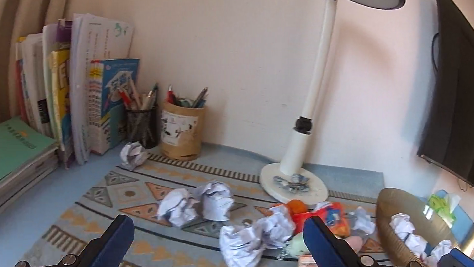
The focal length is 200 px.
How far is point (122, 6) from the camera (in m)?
0.396
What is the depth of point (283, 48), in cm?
39.9
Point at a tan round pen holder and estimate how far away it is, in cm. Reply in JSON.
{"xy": [181, 137], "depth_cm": 42.5}
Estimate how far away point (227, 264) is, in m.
0.230
